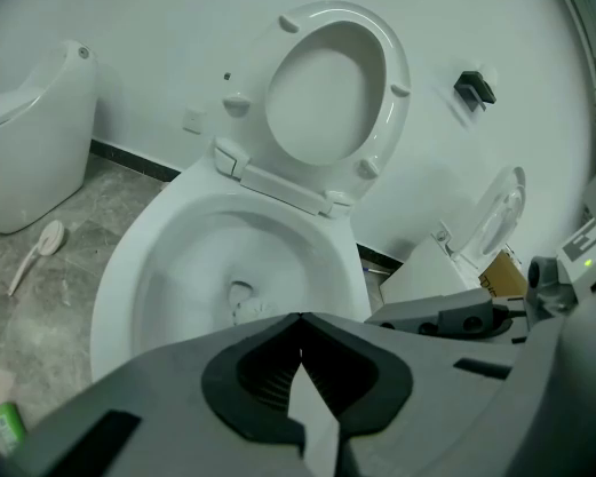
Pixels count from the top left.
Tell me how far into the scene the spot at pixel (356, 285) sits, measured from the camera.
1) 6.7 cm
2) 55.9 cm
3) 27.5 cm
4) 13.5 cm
3)
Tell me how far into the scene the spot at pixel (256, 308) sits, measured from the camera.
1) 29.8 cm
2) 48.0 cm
1)
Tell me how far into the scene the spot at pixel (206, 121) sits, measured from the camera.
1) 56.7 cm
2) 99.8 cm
1)
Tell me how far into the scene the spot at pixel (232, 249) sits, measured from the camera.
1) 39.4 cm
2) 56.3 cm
1)
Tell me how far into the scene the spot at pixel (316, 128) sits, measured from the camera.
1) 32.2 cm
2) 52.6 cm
1)
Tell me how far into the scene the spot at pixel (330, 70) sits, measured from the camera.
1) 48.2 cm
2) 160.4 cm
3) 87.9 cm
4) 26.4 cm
4)
